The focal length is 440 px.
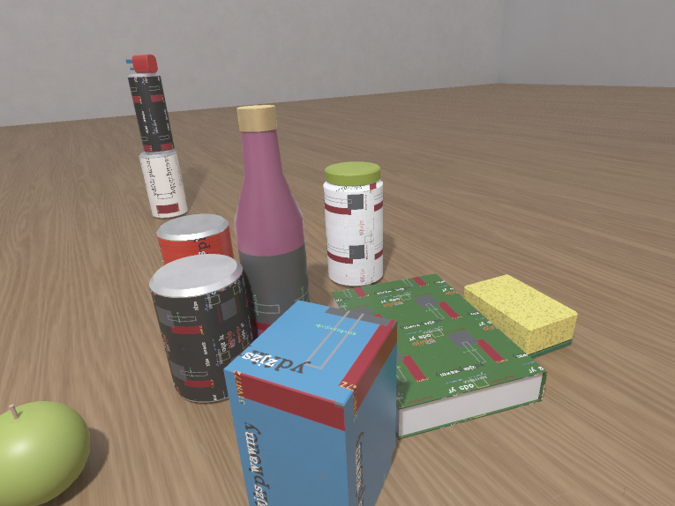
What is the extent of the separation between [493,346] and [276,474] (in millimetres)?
218

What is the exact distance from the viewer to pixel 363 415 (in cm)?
23.1

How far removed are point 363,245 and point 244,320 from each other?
0.199 metres

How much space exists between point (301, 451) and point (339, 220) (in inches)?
12.51

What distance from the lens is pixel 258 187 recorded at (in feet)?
1.159

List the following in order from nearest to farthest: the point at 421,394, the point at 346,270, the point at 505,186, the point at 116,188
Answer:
the point at 421,394 < the point at 346,270 < the point at 505,186 < the point at 116,188

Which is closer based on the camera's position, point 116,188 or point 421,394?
point 421,394

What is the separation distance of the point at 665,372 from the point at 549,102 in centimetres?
245.4

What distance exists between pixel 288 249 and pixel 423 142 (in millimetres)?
1210

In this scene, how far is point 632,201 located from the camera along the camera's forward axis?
810 millimetres

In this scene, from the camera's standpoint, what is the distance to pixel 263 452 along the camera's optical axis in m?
0.244

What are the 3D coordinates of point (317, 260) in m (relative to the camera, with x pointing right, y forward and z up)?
(-0.030, 0.629, -0.011)

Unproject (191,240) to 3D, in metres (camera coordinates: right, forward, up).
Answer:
(-0.145, 0.433, 0.013)

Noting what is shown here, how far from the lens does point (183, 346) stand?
344 mm

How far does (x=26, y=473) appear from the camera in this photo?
0.262 meters

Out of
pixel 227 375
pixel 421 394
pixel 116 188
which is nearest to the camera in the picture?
pixel 227 375

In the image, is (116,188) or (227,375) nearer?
(227,375)

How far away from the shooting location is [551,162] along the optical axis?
44.22 inches

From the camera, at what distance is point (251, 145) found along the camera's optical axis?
1.127 ft

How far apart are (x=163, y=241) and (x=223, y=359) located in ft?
0.505

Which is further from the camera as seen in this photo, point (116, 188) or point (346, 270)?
point (116, 188)

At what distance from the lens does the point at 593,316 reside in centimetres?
46.6

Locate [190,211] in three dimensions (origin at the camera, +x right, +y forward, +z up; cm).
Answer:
(-29.6, 87.5, 8.4)
